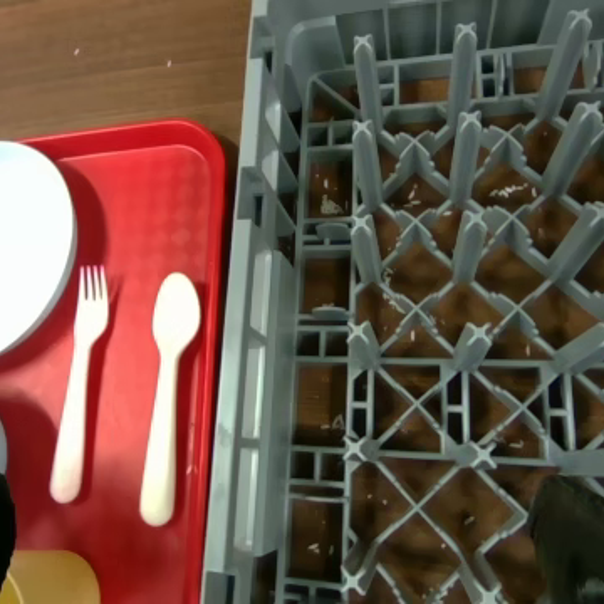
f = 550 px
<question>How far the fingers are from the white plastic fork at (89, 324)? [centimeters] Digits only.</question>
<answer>31.2</answer>
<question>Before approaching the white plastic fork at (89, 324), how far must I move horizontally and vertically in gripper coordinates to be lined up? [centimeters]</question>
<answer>left by 13.0, down by 10.2</answer>
